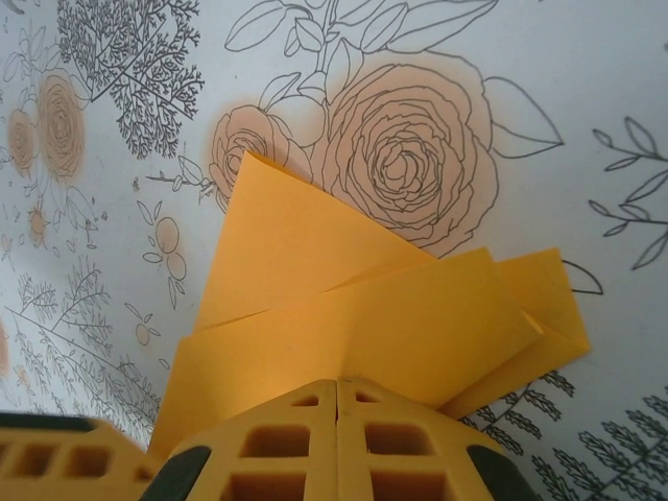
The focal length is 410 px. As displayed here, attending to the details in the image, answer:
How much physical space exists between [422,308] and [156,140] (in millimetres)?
95

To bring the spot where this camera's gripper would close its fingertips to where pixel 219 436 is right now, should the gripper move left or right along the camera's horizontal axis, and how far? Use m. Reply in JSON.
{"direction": "left", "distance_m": 0.019}

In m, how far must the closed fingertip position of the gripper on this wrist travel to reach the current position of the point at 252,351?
0.03

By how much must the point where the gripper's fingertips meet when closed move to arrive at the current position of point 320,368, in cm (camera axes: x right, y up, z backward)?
(-0.4, 0.6, -0.2)

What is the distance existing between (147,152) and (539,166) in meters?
0.11

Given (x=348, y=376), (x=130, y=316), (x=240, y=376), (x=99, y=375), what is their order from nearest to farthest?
(x=348, y=376) < (x=240, y=376) < (x=130, y=316) < (x=99, y=375)

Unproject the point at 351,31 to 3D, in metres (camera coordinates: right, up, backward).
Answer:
(0.003, 0.043, -0.080)

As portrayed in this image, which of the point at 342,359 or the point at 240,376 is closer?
the point at 342,359

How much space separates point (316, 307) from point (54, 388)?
0.612ft

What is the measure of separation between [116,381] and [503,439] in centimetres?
14.9

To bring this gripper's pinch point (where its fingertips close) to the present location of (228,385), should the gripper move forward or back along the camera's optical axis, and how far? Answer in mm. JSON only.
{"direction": "forward", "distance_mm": 24}

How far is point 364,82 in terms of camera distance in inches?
3.16

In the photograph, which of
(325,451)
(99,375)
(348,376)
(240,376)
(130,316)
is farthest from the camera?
(99,375)

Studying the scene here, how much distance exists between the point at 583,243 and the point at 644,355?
0.02m

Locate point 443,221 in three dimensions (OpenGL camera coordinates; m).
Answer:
(0.020, 0.005, -0.075)

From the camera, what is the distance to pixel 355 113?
0.271 ft

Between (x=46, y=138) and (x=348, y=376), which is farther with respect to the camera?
(x=46, y=138)

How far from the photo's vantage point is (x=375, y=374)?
0.09 m

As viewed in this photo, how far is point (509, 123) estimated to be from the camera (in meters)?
0.07

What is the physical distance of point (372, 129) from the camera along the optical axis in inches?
3.19

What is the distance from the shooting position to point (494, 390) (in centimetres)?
7.4

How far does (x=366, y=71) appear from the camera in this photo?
0.261 feet

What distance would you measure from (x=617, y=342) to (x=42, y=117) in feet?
0.68

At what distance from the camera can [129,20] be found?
122 millimetres

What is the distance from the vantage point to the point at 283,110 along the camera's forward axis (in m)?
0.09

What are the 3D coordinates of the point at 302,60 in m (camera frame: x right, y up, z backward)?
(-0.007, 0.041, -0.088)

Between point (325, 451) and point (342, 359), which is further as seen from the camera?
point (342, 359)
